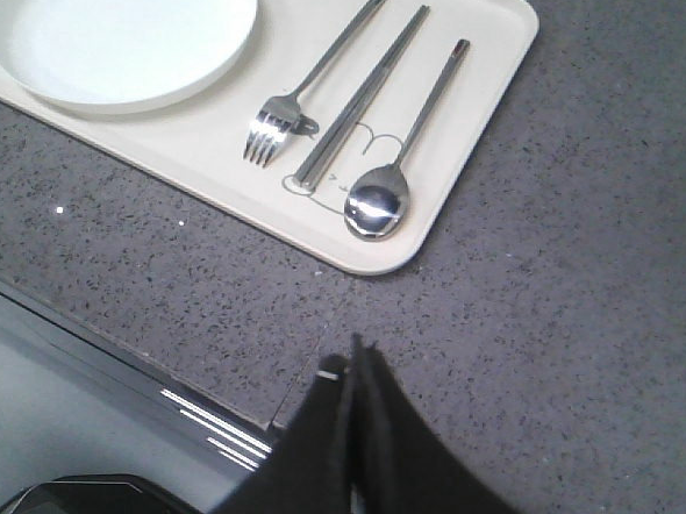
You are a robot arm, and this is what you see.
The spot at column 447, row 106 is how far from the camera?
38.9 cm.
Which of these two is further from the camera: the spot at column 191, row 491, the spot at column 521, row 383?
The spot at column 191, row 491.
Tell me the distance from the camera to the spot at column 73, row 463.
110.6 cm.
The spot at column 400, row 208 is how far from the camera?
34.0 cm.
